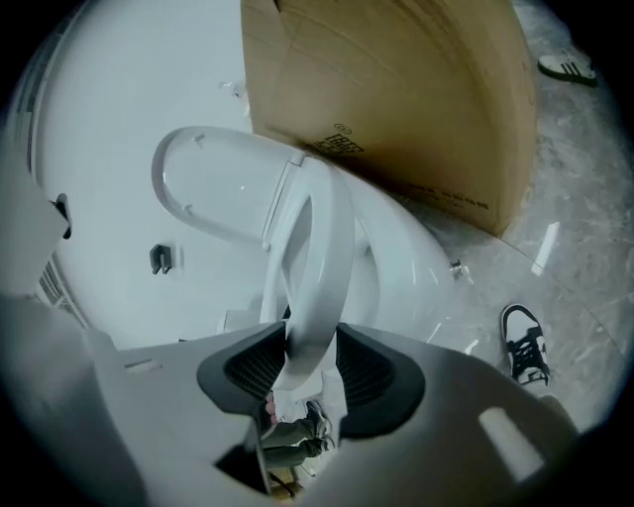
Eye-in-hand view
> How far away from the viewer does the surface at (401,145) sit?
About 19.8cm.
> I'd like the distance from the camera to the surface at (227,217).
It's 51.2cm away.
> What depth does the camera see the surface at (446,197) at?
It's roughly 29.6cm from the lens.
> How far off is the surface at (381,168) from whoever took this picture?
It's about 35.2cm away.
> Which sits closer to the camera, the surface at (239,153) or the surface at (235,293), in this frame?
Looks like the surface at (239,153).
